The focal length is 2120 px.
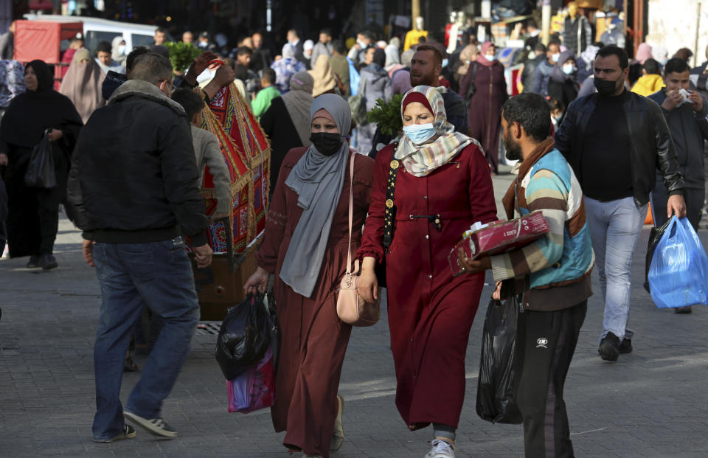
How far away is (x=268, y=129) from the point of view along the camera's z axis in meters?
17.9

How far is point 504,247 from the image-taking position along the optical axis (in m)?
8.21

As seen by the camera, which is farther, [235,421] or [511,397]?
[235,421]

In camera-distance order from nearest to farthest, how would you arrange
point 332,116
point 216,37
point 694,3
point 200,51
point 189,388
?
point 332,116
point 189,388
point 200,51
point 694,3
point 216,37

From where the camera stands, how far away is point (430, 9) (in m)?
69.6

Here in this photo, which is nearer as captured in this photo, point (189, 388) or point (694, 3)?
point (189, 388)

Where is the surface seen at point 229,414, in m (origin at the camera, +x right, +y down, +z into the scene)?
(-0.67, 1.00, 11.41)

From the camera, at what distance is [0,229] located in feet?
37.2

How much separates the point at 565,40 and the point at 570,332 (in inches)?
1504

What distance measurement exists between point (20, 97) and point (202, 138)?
7.60m

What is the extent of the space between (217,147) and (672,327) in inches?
180

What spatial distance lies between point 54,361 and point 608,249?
3623 mm

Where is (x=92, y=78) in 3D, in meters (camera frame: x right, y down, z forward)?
(-3.39, -1.95, 27.56)

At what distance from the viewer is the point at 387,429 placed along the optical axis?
10913 millimetres

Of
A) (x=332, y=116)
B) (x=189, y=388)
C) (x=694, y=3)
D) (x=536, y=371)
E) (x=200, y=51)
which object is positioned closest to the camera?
(x=536, y=371)

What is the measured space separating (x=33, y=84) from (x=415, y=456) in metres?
10.4

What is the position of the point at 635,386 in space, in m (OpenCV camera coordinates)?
(1.66, 0.93, 12.53)

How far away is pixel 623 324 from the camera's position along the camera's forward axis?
13601mm

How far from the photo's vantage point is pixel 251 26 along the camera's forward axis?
74.6 meters

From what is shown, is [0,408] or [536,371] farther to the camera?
[0,408]

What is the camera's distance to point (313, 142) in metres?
10.3

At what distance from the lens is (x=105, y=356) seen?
10356 millimetres

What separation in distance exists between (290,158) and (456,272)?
2.01m
